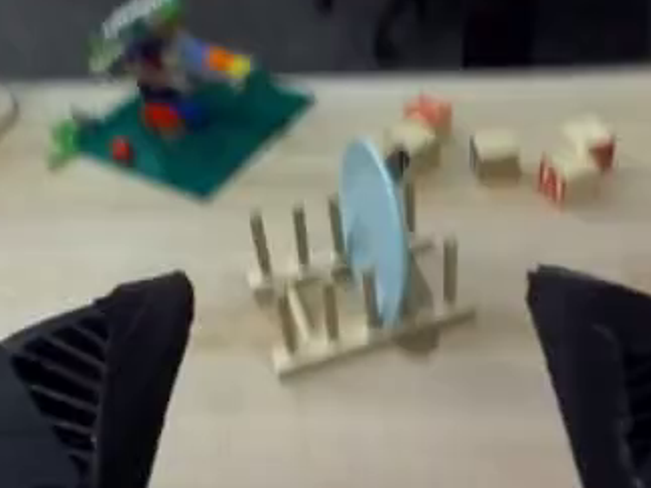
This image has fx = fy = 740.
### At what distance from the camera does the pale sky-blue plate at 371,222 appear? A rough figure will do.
approximately 43 centimeters

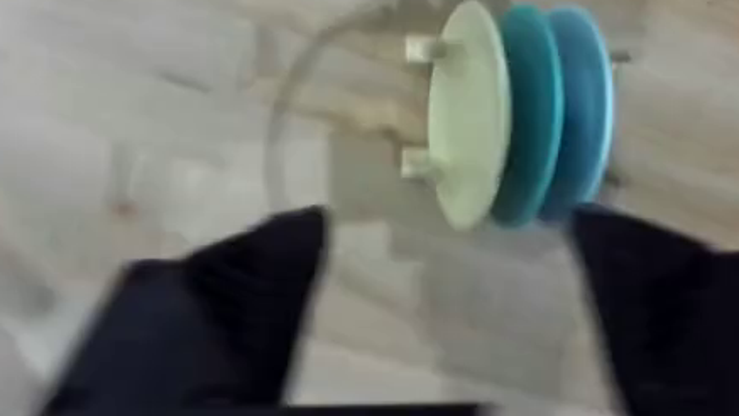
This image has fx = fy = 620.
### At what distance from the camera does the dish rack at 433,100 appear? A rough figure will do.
approximately 36 centimeters

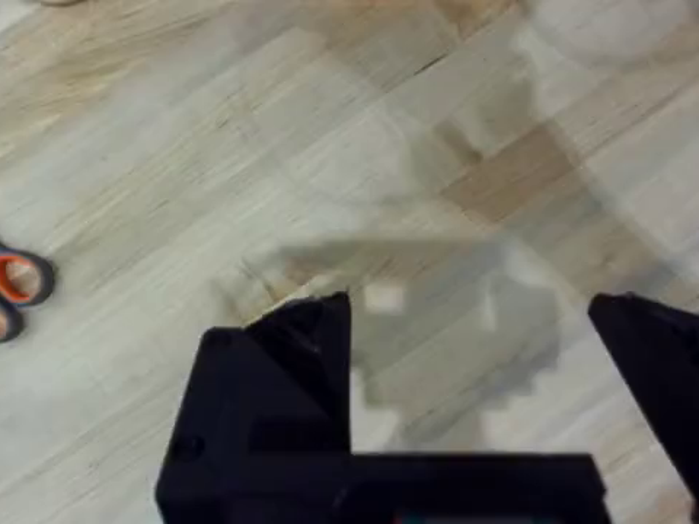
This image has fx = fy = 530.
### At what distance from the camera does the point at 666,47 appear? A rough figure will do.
approximately 43 centimeters

